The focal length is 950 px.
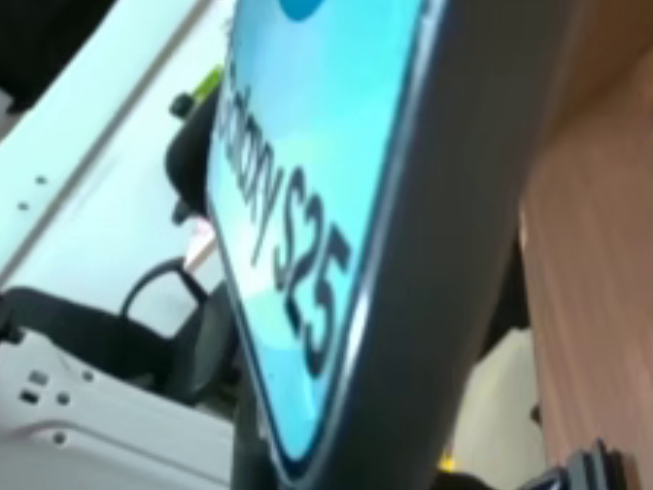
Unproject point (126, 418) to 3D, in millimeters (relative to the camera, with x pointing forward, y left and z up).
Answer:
(402, 87, -75)

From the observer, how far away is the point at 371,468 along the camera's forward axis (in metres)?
0.05

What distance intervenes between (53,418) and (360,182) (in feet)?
1.20

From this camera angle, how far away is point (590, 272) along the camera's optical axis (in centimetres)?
73.3

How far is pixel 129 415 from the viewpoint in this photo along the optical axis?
15.90 inches

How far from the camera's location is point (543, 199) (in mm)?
862

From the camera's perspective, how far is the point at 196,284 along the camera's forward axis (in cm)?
288.9

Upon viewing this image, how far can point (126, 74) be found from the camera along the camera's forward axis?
2908mm

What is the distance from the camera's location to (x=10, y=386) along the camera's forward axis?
1.277ft

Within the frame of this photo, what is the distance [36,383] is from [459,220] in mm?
378

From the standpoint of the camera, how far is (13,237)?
3.18 meters

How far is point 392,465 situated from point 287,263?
0.054 ft

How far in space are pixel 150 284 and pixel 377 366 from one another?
303.5 cm

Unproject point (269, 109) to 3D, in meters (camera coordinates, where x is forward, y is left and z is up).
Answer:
(0.079, 0.005, 0.011)

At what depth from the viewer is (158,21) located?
2.83 meters

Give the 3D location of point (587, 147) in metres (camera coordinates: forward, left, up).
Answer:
(0.853, -0.227, 0.085)

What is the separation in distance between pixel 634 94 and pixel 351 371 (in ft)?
2.75
